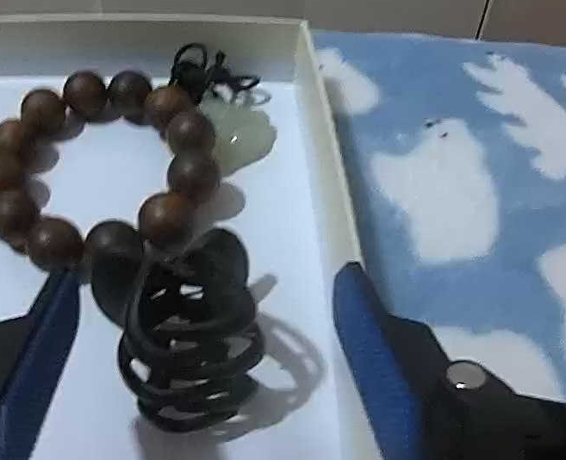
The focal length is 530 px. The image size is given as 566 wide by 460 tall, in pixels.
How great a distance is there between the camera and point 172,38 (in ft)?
0.697

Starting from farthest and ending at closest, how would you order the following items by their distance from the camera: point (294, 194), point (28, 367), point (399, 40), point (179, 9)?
1. point (179, 9)
2. point (399, 40)
3. point (294, 194)
4. point (28, 367)

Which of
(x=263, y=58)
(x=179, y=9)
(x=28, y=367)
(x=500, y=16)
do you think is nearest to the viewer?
(x=28, y=367)

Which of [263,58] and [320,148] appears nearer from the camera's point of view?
[320,148]

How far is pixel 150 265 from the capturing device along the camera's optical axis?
5.01 inches

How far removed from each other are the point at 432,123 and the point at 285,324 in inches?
4.74

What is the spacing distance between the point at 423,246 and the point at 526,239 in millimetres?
46

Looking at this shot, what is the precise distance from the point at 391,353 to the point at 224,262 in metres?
0.061

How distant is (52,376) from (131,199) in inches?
4.06

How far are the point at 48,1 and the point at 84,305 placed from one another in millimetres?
921

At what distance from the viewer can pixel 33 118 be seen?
18.6 cm

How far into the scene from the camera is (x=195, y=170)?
174mm

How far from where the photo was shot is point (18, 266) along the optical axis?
0.165 metres

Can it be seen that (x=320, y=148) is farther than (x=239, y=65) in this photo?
No

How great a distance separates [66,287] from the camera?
10.4cm

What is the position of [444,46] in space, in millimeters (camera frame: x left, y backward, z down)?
(-93, -273, -97)

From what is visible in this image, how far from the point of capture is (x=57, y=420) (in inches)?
5.45

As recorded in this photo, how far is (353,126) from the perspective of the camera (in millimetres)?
226

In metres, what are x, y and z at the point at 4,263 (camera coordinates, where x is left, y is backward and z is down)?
(0.094, -0.165, 0.014)

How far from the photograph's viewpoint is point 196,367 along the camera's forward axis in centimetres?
12.1

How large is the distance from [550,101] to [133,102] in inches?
8.33

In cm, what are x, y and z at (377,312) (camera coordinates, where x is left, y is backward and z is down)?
(-1.9, -10.3, 1.6)
